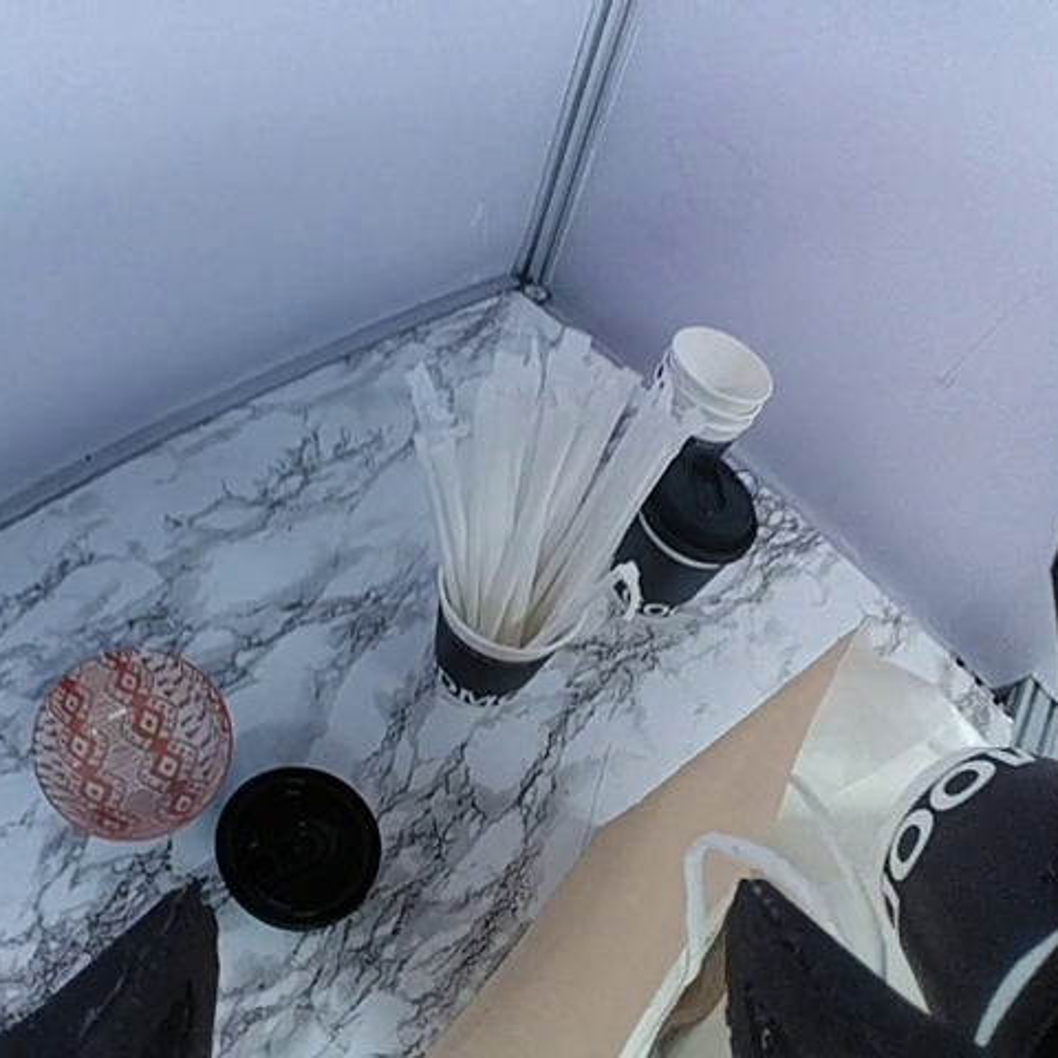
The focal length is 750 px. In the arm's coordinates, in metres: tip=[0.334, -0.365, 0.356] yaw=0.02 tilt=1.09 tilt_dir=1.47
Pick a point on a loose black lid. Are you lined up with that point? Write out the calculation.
Loose black lid: pixel (298, 843)
Going straight down, the gripper lands at: (343, 1003)
Gap right in the picture ~ -0.030 m
Gap up in the picture ~ 0.089 m
Picture right, in the arm's axes = (cos(yaw), sin(yaw)) = (cos(0.02), sin(0.02)) = (1.000, 0.020)
Picture up, in the arm's axes = (-sin(yaw), cos(yaw)) = (-0.020, 1.000)
Move = gap right * picture right + gap up * picture up = -0.030 * (1.000, 0.020) + 0.089 * (-0.020, 1.000) = (-0.032, 0.088) m
Goal = tip + move = (0.334, -0.365) + (-0.032, 0.088) = (0.302, -0.277) m
Length of the move = sqrt((-0.032)**2 + 0.088**2) = 0.094 m
Lined up (within 0.02 m)? 0.094 >= 0.02, so no
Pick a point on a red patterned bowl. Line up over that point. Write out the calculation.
Red patterned bowl: pixel (135, 743)
Going straight down, the gripper lands at: (343, 1003)
Gap right in the picture ~ -0.138 m
Gap up in the picture ~ 0.145 m
Picture right, in the arm's axes = (cos(yaw), sin(yaw)) = (cos(0.02), sin(0.02)) = (1.000, 0.020)
Picture up, in the arm's axes = (-sin(yaw), cos(yaw)) = (-0.020, 1.000)
Move = gap right * picture right + gap up * picture up = -0.138 * (1.000, 0.020) + 0.145 * (-0.020, 1.000) = (-0.141, 0.142) m
Goal = tip + move = (0.334, -0.365) + (-0.141, 0.142) = (0.193, -0.223) m
Length of the move = sqrt((-0.141)**2 + 0.142**2) = 0.200 m
Already lined up (within 0.02 m)? 0.200 >= 0.02, so no
